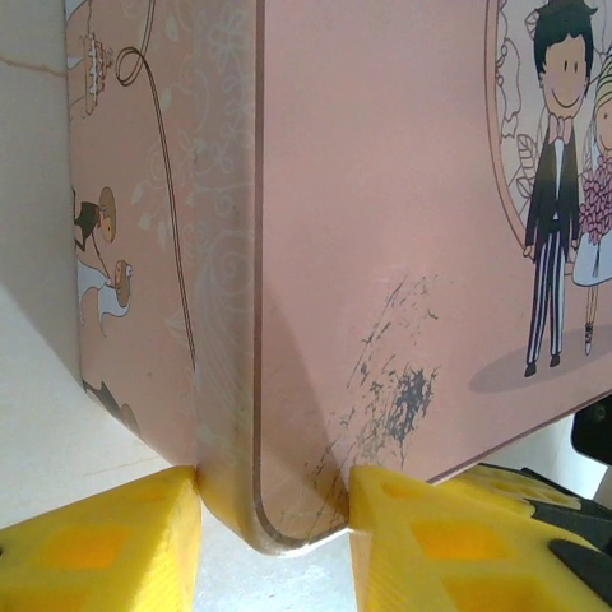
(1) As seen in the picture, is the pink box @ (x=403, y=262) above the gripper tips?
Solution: Yes.
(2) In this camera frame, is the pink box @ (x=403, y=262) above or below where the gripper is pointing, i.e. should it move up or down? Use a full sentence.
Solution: In image space, the end effector points at the pink box @ (x=403, y=262) after moving up.
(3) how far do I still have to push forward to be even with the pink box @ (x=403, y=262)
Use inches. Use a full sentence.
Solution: Only counting the approach direction, the pink box @ (x=403, y=262) is forward of the fingertip plane by 1.0 inches.
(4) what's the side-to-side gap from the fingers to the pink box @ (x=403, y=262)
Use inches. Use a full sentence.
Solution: The TCP must translate sideways to align with the pink box @ (x=403, y=262), by 1.0 inches to the right.
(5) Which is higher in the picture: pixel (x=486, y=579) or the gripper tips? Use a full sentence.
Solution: In the picture, the gripper tips appear higher than pixel (x=486, y=579).
